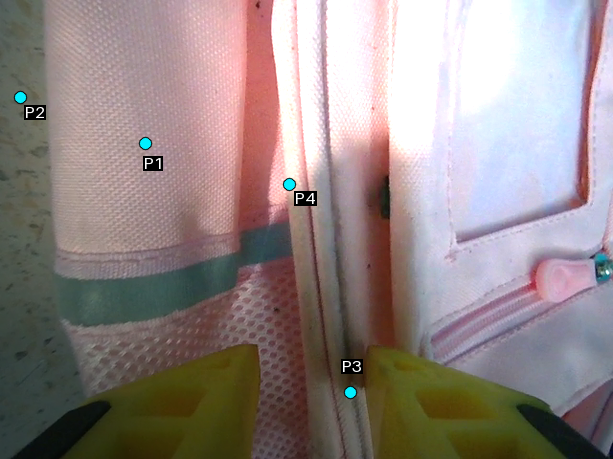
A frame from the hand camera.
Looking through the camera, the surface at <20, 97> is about 10 centimeters away.
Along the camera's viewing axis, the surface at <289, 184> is 9 centimeters out.
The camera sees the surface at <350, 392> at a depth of 10 centimeters.
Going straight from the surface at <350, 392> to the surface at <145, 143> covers 8 centimeters.
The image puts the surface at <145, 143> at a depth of 8 centimeters.
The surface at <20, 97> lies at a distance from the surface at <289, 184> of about 8 centimeters.
